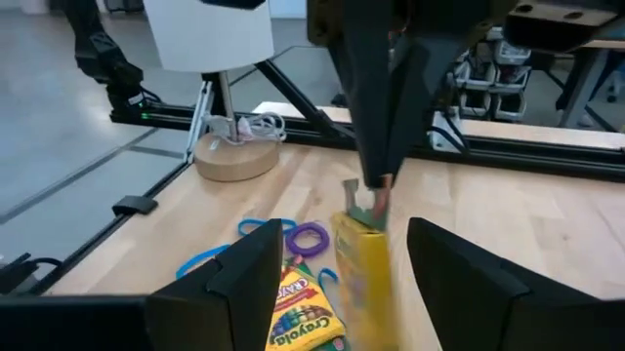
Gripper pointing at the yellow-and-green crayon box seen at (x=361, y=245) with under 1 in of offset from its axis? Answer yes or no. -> yes
